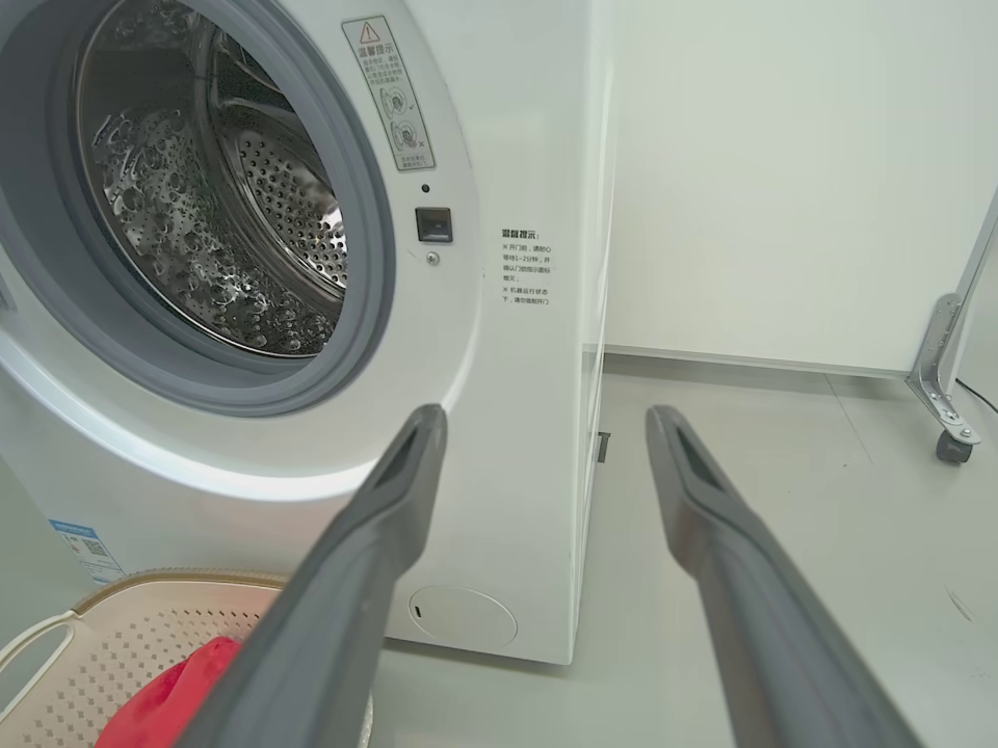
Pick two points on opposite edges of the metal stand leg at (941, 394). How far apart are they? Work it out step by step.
Actual size ≈ 24.5 cm
Endpoints: (931, 317), (950, 461)
Size in pixels = √((950 − 931)² + (461 − 317)²) = 145 px
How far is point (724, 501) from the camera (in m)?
0.079
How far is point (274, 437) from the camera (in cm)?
42.2
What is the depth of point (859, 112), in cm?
71.3
